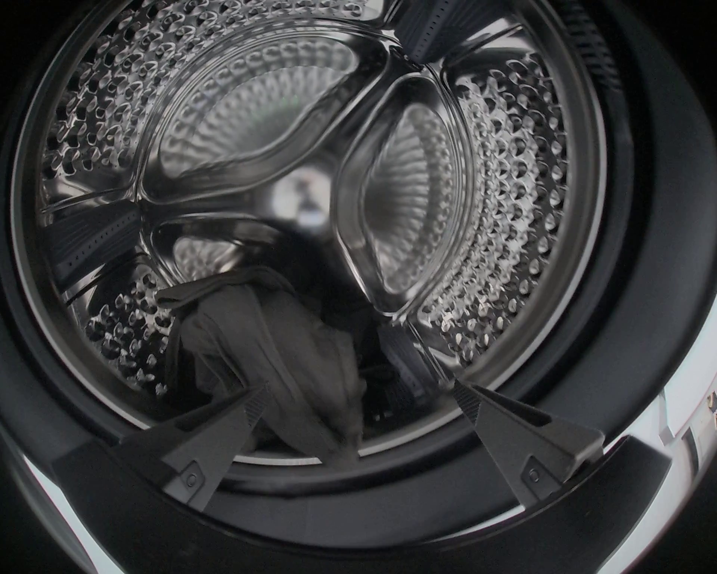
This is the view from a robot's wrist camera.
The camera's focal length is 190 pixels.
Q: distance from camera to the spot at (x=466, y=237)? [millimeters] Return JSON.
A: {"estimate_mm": 258}
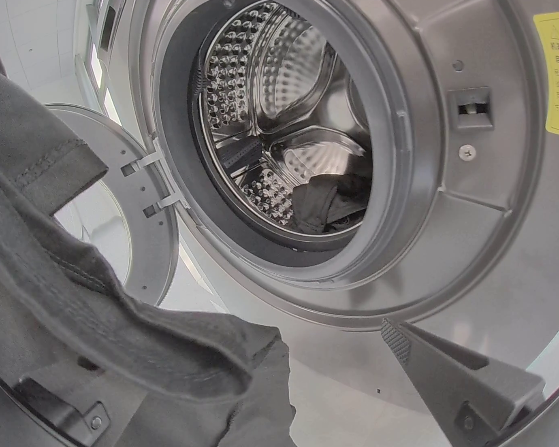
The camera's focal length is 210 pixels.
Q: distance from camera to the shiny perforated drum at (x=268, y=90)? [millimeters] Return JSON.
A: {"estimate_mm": 453}
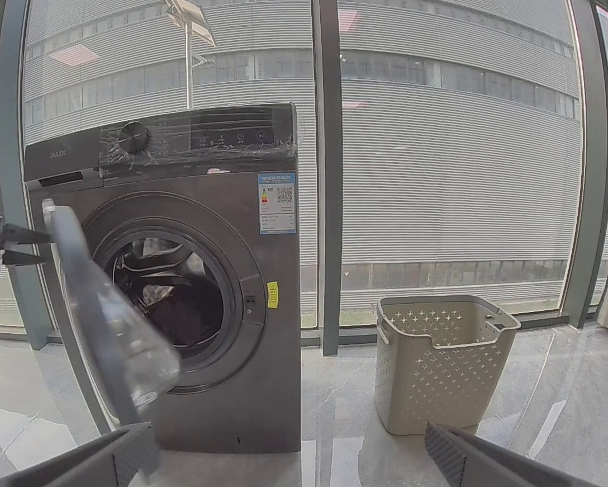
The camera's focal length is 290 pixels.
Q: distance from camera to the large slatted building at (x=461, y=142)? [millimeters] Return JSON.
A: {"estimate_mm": 1136}
